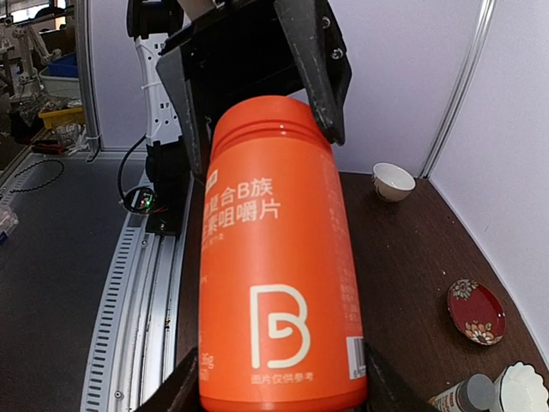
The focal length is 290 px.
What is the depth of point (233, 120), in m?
0.100
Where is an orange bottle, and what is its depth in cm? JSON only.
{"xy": [280, 339], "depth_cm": 6.3}
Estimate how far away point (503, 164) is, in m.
0.583
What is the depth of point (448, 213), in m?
0.726
